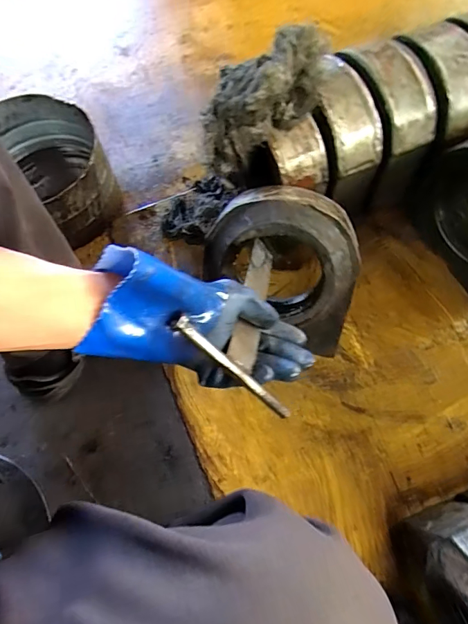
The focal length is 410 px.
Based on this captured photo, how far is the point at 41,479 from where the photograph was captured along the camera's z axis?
668mm

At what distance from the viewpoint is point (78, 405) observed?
2.280 feet

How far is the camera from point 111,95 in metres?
0.973

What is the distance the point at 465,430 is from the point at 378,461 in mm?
153

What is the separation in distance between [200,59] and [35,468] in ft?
3.169

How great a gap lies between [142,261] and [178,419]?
1.370 ft

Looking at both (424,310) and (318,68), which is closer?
(318,68)

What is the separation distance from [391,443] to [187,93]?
34.25 inches

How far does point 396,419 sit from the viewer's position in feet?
2.231

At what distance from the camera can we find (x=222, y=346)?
401 mm

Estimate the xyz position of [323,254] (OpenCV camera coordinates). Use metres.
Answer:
(0.121, -0.078, 0.561)

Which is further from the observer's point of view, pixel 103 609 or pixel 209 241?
pixel 209 241

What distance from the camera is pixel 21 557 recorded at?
0.291 meters

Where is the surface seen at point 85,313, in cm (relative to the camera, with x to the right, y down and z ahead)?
(-12.5, 0.1, 34.9)

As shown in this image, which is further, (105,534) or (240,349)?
(240,349)

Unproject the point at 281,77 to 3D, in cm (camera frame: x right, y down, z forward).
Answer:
(6.2, -30.5, 53.9)

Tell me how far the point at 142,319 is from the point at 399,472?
20.20 inches

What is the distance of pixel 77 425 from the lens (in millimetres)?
687

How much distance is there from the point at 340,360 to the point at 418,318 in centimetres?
16.5

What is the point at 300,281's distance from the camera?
0.781m

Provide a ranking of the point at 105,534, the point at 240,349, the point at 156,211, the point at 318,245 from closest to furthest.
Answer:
the point at 105,534 → the point at 240,349 → the point at 318,245 → the point at 156,211

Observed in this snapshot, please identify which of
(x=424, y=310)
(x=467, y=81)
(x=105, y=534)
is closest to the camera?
(x=105, y=534)

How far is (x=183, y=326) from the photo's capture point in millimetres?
364
